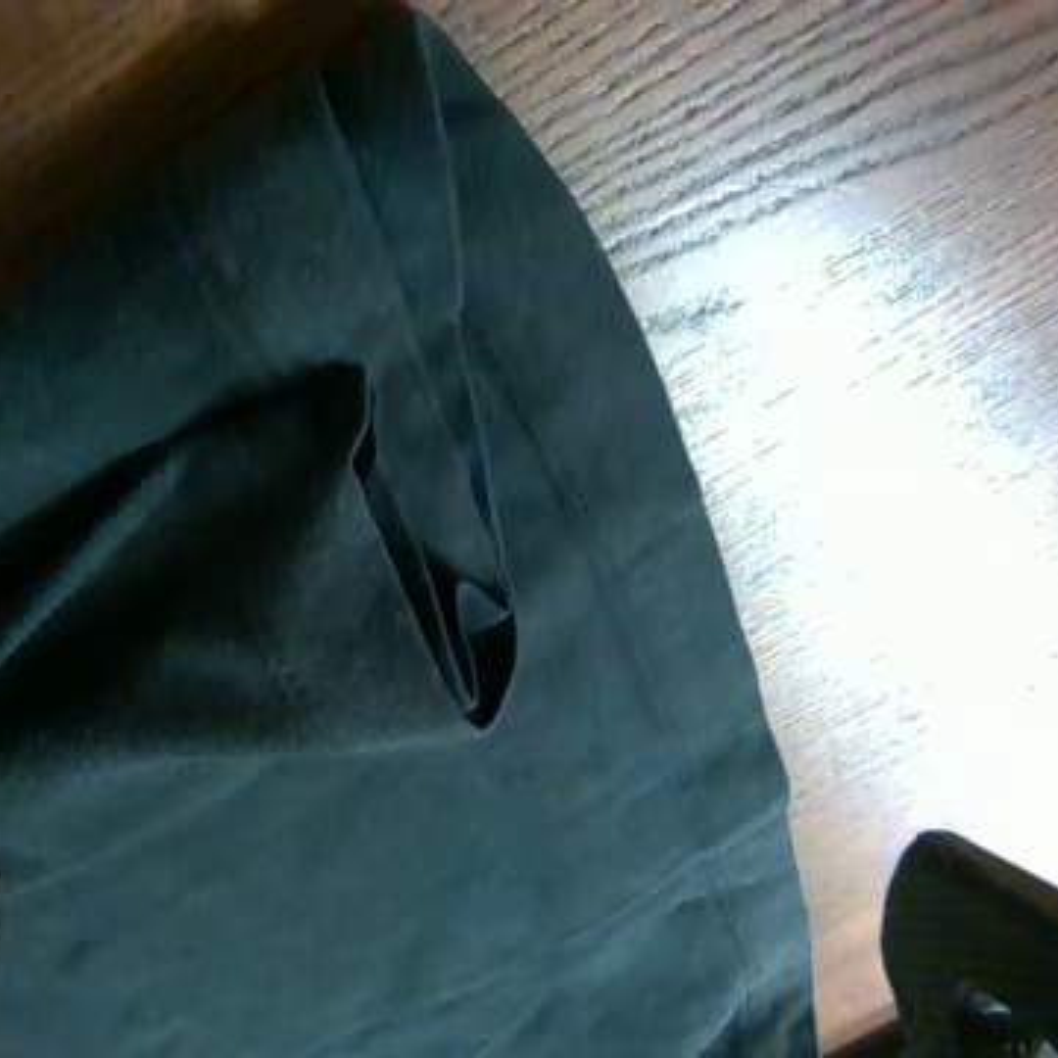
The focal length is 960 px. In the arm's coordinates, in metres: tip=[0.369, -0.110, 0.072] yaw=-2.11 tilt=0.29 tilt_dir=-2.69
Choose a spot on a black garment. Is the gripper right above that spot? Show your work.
Black garment: at (242, 612)
Going straight down, the gripper lands at: (329, 496)
Offset right in the image ≈ -0.016 m
Offset up in the image ≈ -0.021 m
Image right, in the arm's axes = (cos(yaw), sin(yaw)) = (cos(-2.11), sin(-2.11)) = (-0.513, -0.858)
Image up, in the arm's axes = (-sin(yaw), cos(yaw)) = (0.858, -0.513)
Move = offset right · image right + offset up · image up = -0.016 · (-0.513, -0.858) + (-0.021) · (0.858, -0.513) = (-0.010, 0.025) m
Goal = tip + move = (0.369, -0.110) + (-0.010, 0.025) = (0.359, -0.085) m
Length of the move = √((-0.010)² + 0.025²) = 0.027 m
Lined up (within 0.02 m)? 0.027 ≥ 0.02, so no
